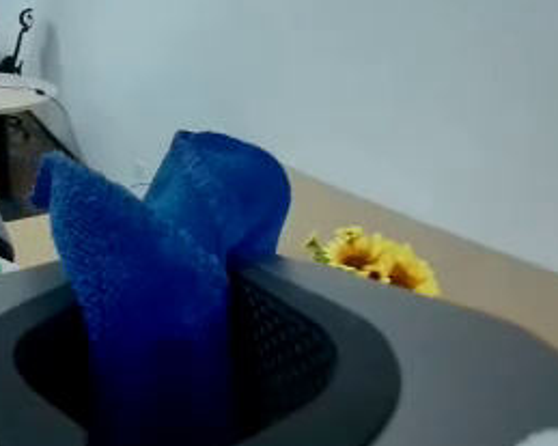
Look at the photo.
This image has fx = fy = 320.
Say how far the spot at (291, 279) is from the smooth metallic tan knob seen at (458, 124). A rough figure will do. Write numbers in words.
Not visible

does the spot at (1, 266) sit closer to the lens than the cloth seen at (162, 313) does
Reply YES or NO.
NO

What's farther from the viewpoint: the spot at (154, 5) or the spot at (416, 177)?
The spot at (154, 5)

Less than 40 centimetres between the lens and the spot at (406, 203)? Reply YES or NO.
NO

